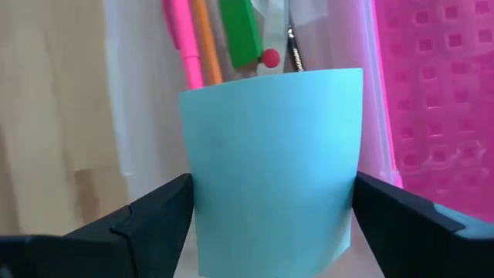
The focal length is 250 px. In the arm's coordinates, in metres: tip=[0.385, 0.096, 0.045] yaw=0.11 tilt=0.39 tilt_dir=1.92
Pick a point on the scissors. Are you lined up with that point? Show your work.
Scissors: pixel (294, 47)
Going straight down, the gripper lands at: (276, 182)
Error right in the picture ≈ 0.011 m
Error up in the picture ≈ 0.073 m
Picture right, in the arm's axes = (cos(yaw), sin(yaw)) = (cos(0.11), sin(0.11)) = (0.994, 0.110)
Picture up, in the arm's axes = (-sin(yaw), cos(yaw)) = (-0.110, 0.994)
Move = error right * picture right + error up * picture up = 0.011 * (0.994, 0.110) + 0.073 * (-0.110, 0.994) = (0.003, 0.074) m
Goal = tip + move = (0.385, 0.096) + (0.003, 0.074) = (0.388, 0.170) m
Length of the move = sqrt(0.003^2 + 0.074^2) = 0.074 m
Lined up (within 0.02 m)? 0.074 >= 0.02, so no
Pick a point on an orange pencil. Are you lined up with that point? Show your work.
Orange pencil: pixel (206, 46)
Going straight down, the gripper lands at: (276, 182)
Error right in the picture ≈ -0.041 m
Error up in the picture ≈ 0.074 m
Picture right, in the arm's axes = (cos(yaw), sin(yaw)) = (cos(0.11), sin(0.11)) = (0.994, 0.110)
Picture up, in the arm's axes = (-sin(yaw), cos(yaw)) = (-0.110, 0.994)
Move = error right * picture right + error up * picture up = -0.041 * (0.994, 0.110) + 0.074 * (-0.110, 0.994) = (-0.049, 0.069) m
Goal = tip + move = (0.385, 0.096) + (-0.049, 0.069) = (0.336, 0.165) m
Length of the move = sqrt((-0.049)^2 + 0.069^2) = 0.085 m
Lined up (within 0.02 m)? 0.085 >= 0.02, so no
